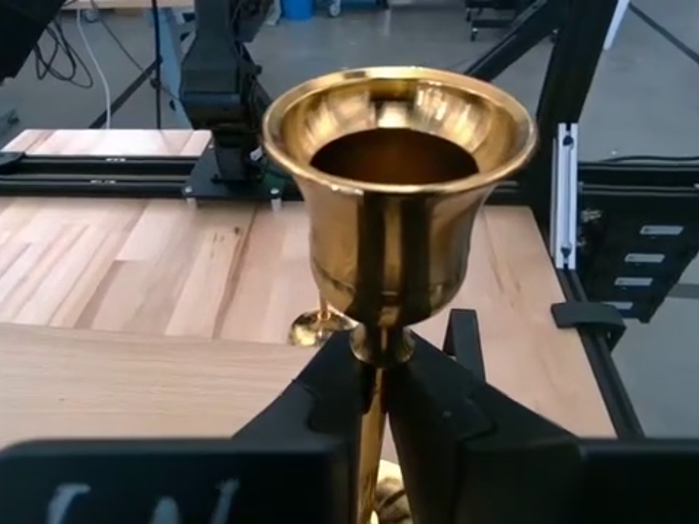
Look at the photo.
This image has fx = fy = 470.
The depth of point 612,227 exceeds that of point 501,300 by 11.8 centimeters.
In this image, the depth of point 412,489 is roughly 8.3 centimeters.
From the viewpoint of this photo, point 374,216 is 6.7 centimeters away.
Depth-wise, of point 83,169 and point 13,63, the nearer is point 13,63.
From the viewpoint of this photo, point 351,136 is 9.1 centimeters away.
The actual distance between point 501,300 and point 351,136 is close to 40.6 centimeters.
